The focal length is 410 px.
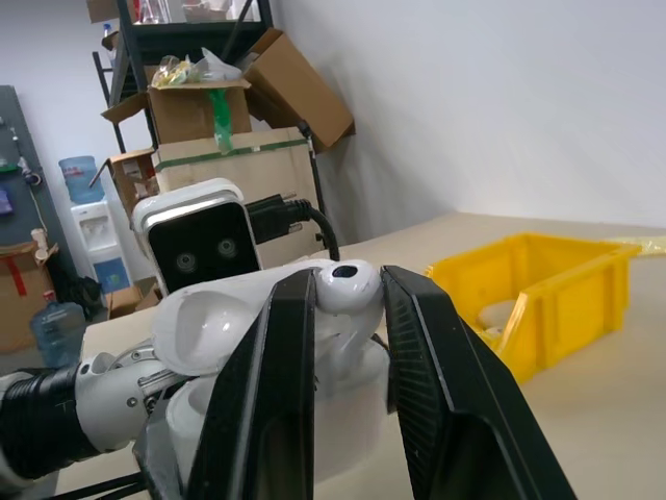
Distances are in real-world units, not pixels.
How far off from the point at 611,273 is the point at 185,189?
1.219 feet

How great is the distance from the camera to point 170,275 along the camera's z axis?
0.18 m

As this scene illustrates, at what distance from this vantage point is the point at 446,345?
66 millimetres

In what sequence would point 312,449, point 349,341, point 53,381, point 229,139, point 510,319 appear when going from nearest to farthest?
point 312,449 < point 349,341 < point 53,381 < point 510,319 < point 229,139

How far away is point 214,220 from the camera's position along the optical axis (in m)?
0.18

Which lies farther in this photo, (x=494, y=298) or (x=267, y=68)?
(x=267, y=68)

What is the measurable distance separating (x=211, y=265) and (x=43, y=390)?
0.14m

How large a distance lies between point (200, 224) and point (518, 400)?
0.15 meters

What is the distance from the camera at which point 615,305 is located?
1.246 ft

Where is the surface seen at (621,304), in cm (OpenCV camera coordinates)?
(28.1, 5.3, 38.7)

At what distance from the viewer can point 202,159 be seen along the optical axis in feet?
3.15

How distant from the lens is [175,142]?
0.95m

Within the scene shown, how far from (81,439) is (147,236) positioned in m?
0.14

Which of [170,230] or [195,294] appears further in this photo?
[170,230]

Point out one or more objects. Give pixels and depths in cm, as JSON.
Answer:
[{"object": "earbuds", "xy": [346, 280], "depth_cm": 9.7}]

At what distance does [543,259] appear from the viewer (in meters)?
0.45

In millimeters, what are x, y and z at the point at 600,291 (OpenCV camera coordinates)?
(249, 38, 370)

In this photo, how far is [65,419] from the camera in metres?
0.23
